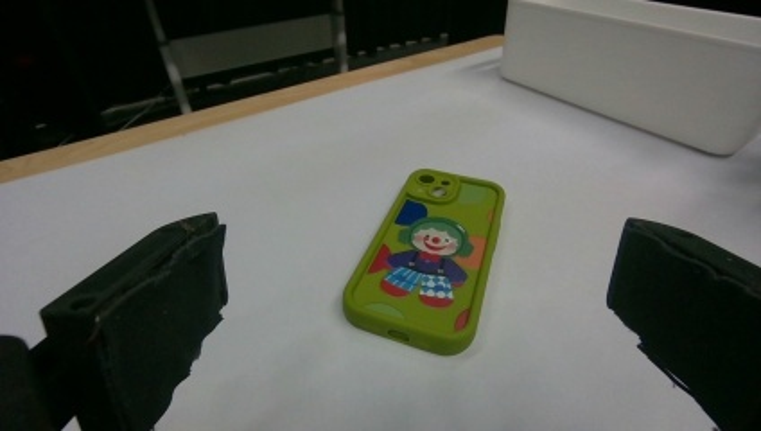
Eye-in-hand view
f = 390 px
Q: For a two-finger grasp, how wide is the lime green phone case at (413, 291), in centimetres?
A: roughly 7.4 cm
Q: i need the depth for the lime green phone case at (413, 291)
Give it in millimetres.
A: 221 mm.
